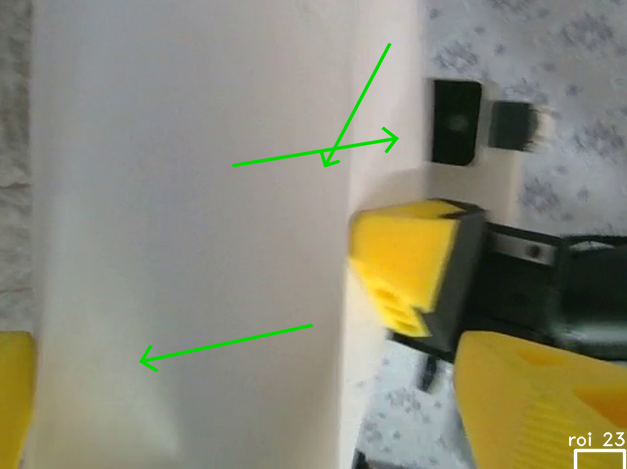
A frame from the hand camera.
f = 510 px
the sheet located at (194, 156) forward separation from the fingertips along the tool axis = 2 cm
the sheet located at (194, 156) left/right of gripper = left
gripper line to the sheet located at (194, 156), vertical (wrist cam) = 3 cm up
